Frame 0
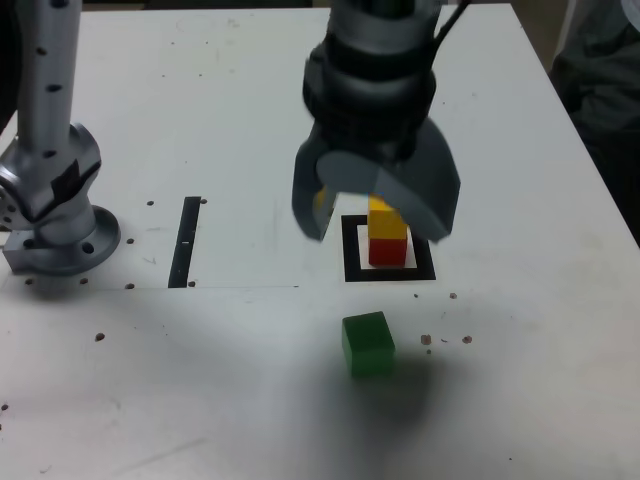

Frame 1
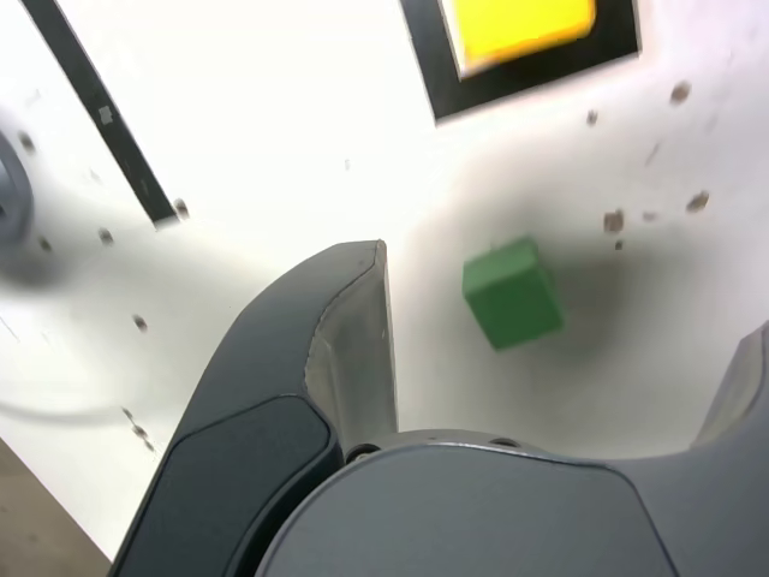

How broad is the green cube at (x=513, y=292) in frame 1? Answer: I'd put it at 1.6 inches.
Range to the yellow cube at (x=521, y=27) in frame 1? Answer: That's 7.9 inches.
